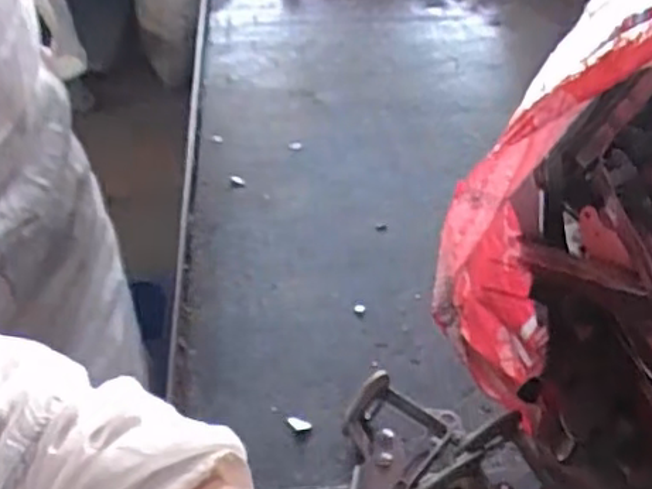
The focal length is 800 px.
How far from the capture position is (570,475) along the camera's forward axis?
423 mm

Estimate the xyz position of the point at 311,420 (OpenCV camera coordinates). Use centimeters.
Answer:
(-0.7, 10.9, 49.5)

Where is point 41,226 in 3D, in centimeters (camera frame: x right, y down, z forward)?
(-26.9, -1.5, 84.3)

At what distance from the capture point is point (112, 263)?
1.104 m

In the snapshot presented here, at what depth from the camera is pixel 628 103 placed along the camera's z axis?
481 mm

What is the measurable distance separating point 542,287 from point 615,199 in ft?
0.270

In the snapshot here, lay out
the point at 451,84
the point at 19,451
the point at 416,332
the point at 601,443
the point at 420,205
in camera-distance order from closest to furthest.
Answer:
the point at 19,451, the point at 601,443, the point at 416,332, the point at 420,205, the point at 451,84

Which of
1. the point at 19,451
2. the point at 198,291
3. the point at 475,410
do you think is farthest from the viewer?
the point at 198,291

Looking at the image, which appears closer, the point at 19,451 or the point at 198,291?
the point at 19,451

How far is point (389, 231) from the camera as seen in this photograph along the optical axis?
66.4cm

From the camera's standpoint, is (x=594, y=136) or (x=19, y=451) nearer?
(x=19, y=451)

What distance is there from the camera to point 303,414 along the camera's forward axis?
501 millimetres

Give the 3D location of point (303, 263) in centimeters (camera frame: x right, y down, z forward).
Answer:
(-1.5, 1.5, 63.3)

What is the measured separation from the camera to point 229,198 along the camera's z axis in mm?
725

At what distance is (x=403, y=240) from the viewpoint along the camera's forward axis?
0.651 meters

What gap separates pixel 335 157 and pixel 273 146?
6.3cm

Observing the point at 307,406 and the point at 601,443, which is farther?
the point at 307,406

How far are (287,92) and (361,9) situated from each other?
268 mm

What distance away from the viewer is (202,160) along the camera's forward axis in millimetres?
784

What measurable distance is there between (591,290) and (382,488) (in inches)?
6.60

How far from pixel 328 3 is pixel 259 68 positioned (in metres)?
0.235

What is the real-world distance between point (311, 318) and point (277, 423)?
10.2cm

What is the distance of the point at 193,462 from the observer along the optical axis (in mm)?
256
